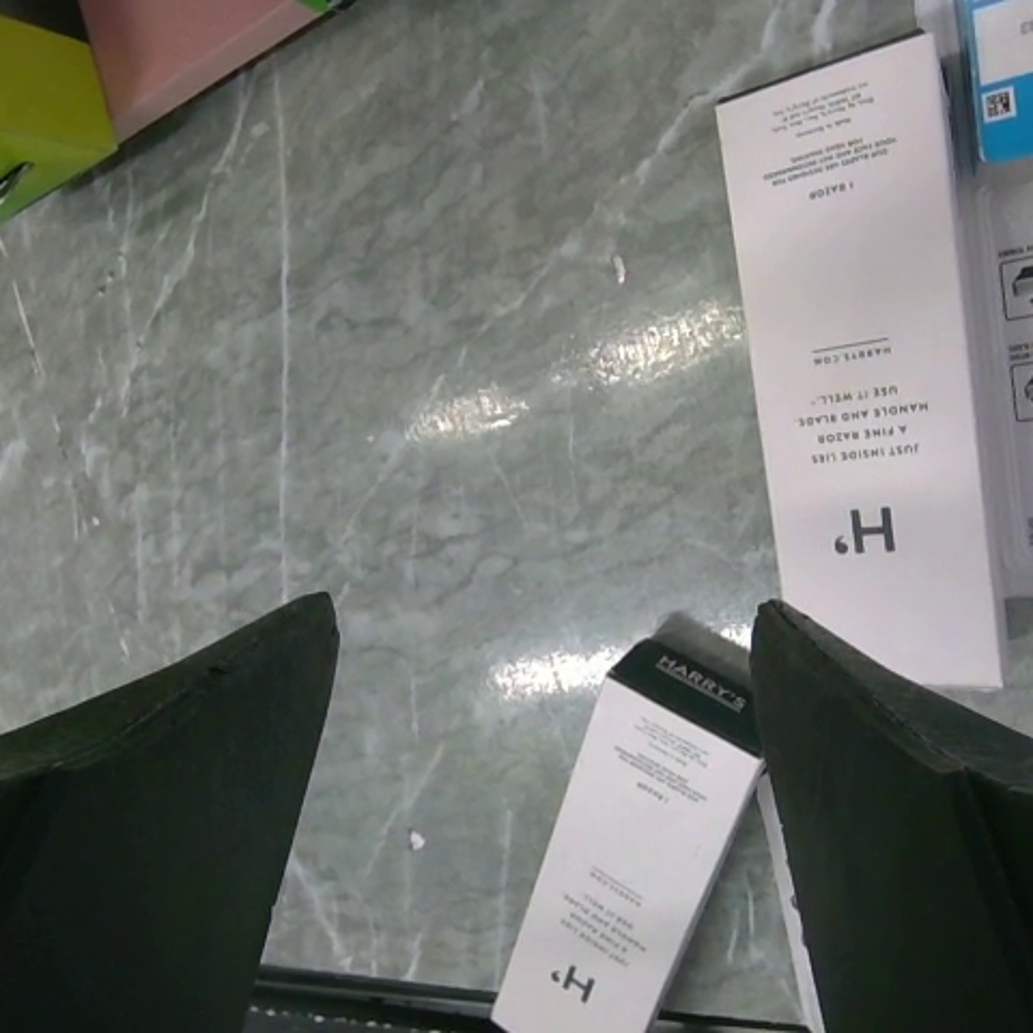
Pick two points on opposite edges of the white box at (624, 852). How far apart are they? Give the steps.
Physical size ≈ 5.7 cm
Opposite edges: (556, 827), (712, 884)
Apparent size = sqrt((712 - 556)^2 + (884 - 827)^2) = 166 px
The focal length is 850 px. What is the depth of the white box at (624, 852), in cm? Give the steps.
Depth = focal length * physical size / apparent size = 850 * 5.7 / 166 = 29.2 cm
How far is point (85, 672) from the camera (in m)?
0.48
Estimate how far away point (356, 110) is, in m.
0.32
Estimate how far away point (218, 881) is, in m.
0.10
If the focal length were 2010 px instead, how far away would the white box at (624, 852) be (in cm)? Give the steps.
Depth = focal length * physical size / apparent size = 2010 * 5.7 / 166 = 69.0 cm
